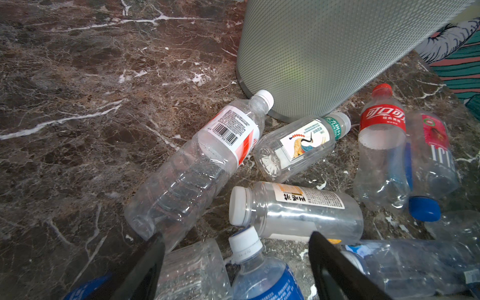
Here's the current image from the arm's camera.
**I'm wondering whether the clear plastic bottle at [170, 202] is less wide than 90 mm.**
yep

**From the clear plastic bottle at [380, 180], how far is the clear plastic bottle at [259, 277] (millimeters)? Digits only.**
214

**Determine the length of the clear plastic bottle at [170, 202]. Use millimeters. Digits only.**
222

